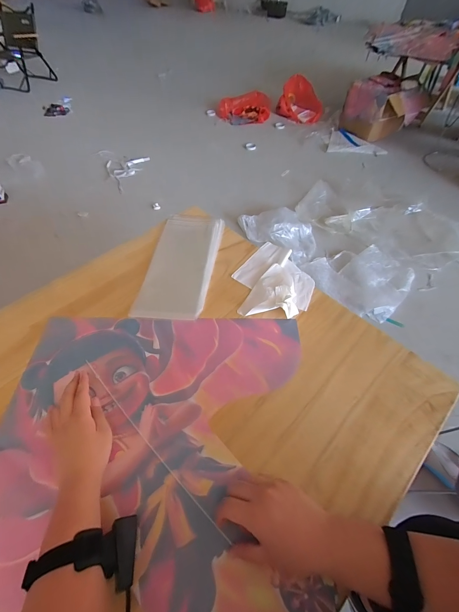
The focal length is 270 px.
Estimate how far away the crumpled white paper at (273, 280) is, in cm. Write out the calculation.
Endpoints: (232, 278), (312, 278)
Real span ≈ 19.0 cm
Apparent span = 312 − 232 = 80 px
Distance from the camera = focal length × real span / apparent span = 270 × 19.0 / 80 = 64.1 cm
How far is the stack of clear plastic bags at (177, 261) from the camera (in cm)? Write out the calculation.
Endpoints: (191, 216), (164, 319)
Real span ≈ 26.0 cm
Apparent span = √((191 − 164)² + (319 − 216)²) = 106 px
Distance from the camera = focal length × real span / apparent span = 270 × 26.0 / 106 = 66.2 cm
